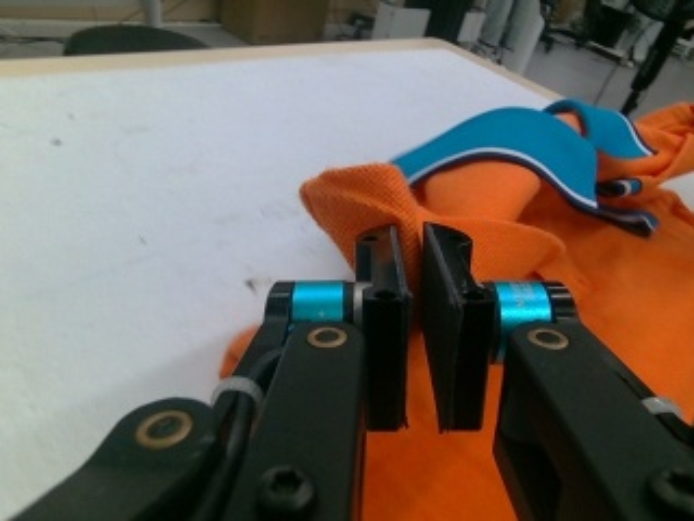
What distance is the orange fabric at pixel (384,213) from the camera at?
roughly 12 centimeters
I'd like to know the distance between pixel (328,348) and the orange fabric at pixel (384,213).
roughly 6 centimeters
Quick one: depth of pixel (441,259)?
roughly 10 centimeters
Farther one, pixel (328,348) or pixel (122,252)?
pixel (122,252)
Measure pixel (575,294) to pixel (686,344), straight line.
roughly 7 centimeters
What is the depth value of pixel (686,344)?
roughly 25 centimeters
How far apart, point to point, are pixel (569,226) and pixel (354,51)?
roughly 35 centimeters
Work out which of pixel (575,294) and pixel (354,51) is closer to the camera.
pixel (575,294)
